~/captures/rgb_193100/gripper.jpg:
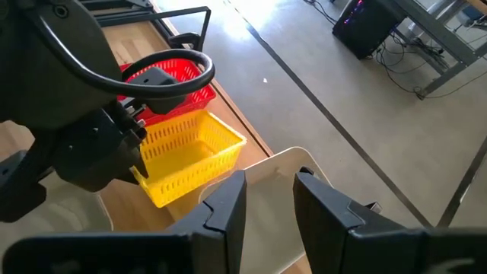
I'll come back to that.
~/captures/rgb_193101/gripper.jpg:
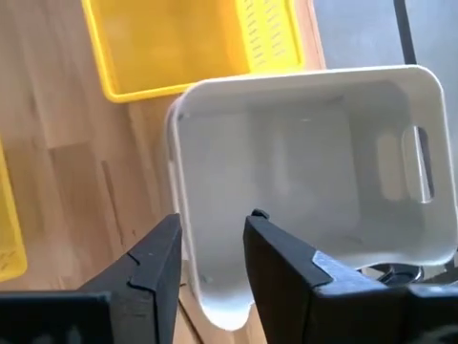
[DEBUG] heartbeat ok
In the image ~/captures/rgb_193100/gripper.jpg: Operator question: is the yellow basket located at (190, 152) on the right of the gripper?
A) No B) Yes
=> A
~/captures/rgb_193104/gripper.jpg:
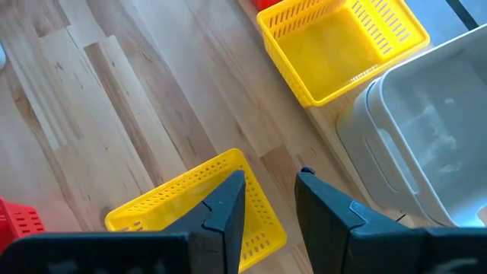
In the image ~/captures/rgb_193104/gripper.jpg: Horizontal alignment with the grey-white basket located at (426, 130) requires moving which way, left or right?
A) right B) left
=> A
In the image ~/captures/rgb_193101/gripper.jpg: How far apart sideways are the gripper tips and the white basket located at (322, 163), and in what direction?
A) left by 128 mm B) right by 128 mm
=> B
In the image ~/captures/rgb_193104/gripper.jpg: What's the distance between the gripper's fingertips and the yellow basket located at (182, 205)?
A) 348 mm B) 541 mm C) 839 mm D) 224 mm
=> D
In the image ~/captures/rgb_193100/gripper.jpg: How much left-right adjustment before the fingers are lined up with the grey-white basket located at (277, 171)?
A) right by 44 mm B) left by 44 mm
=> A
